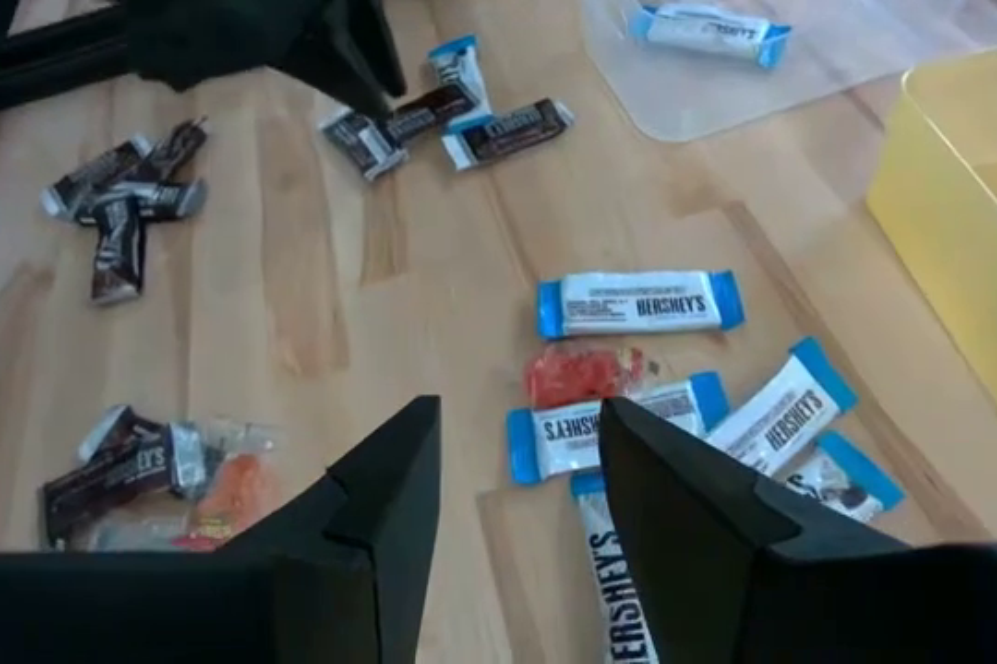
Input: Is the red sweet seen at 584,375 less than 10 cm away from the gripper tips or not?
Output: No
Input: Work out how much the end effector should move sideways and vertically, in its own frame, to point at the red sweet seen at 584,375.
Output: Right 3.4 cm; down 5.5 cm
